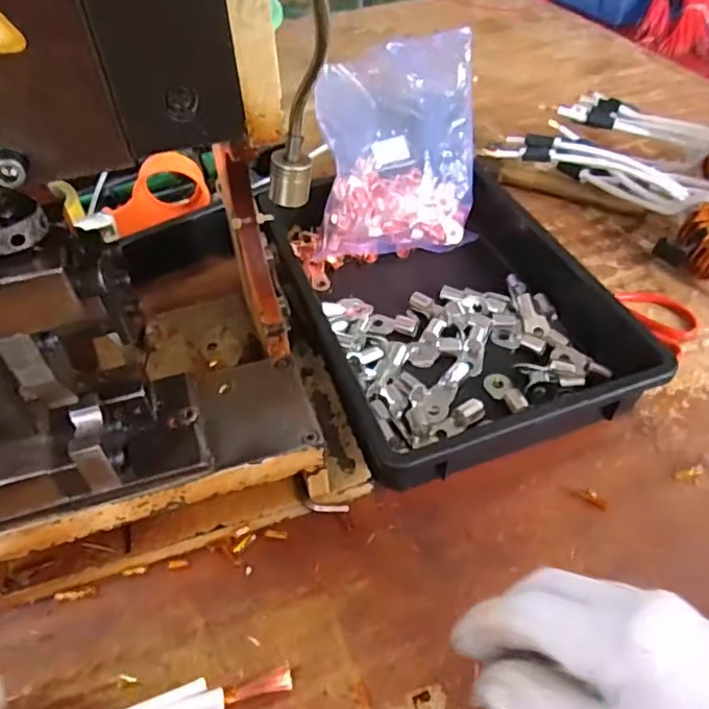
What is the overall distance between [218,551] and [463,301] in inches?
12.41

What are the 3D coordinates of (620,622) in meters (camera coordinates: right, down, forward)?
(0.109, 0.110, 0.241)

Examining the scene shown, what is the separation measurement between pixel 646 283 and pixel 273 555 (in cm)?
45.8

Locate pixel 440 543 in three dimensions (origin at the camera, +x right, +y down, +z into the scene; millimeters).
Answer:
(62, 137, 426)

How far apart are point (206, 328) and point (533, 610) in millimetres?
399

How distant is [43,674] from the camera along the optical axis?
14.85 inches

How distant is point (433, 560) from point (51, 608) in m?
0.265

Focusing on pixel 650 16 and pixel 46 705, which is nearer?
pixel 46 705

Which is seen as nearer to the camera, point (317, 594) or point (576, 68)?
point (317, 594)

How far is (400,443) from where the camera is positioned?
46.3cm

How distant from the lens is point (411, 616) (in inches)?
15.28

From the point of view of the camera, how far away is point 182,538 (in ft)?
1.381

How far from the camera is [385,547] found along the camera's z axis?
422 mm

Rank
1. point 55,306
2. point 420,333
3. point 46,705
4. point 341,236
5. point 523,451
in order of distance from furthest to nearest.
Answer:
1. point 341,236
2. point 420,333
3. point 523,451
4. point 46,705
5. point 55,306

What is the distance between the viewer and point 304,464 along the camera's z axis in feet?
1.300

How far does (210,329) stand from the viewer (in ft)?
1.840

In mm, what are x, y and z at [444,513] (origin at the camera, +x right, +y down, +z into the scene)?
(68, 120, 444)

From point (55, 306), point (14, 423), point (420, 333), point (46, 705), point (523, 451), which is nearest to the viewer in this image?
point (55, 306)

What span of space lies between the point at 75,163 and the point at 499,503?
14.29 inches

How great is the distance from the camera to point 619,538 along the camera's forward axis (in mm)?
424

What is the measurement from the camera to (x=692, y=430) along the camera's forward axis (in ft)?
1.583

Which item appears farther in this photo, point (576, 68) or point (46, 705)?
point (576, 68)

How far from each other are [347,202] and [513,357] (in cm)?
23.1
